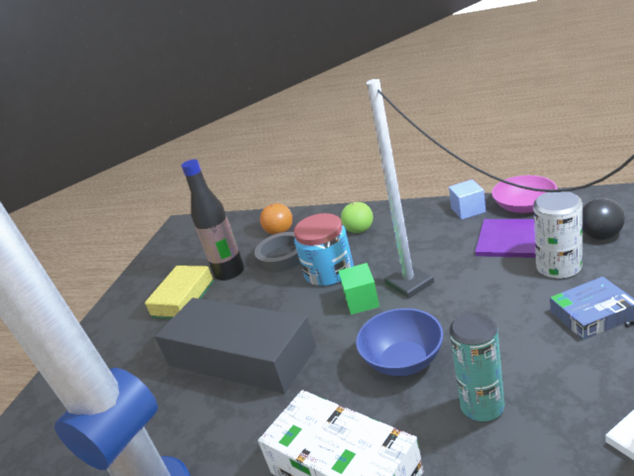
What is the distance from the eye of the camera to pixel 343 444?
0.672m

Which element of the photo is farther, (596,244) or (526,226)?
(526,226)

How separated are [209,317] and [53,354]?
36.1 centimetres

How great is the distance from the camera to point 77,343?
0.596 meters

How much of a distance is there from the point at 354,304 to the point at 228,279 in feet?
0.941

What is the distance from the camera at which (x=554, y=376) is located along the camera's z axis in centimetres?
76.4

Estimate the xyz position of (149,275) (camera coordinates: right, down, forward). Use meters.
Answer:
(-0.338, 0.075, 1.209)

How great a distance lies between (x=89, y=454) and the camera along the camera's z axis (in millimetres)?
628

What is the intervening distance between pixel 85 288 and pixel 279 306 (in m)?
1.788

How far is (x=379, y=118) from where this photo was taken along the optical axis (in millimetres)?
834

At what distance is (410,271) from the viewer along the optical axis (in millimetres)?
970

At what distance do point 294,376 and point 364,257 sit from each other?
302 millimetres

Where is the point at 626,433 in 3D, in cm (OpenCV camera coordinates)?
(33.8, 21.4, 65.7)

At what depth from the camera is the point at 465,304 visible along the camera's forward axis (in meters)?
0.917

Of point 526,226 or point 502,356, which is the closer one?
point 502,356

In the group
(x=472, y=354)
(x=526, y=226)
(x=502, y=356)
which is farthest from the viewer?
(x=526, y=226)

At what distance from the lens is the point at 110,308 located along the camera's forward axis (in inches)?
44.70

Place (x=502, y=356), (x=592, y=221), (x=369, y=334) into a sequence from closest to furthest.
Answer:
(x=502, y=356)
(x=369, y=334)
(x=592, y=221)

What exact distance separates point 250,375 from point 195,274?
0.991ft

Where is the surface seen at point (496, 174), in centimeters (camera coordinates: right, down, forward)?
(77.1, -27.4, 257.8)

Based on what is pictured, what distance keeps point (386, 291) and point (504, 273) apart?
0.623ft

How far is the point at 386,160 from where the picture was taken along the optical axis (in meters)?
0.867
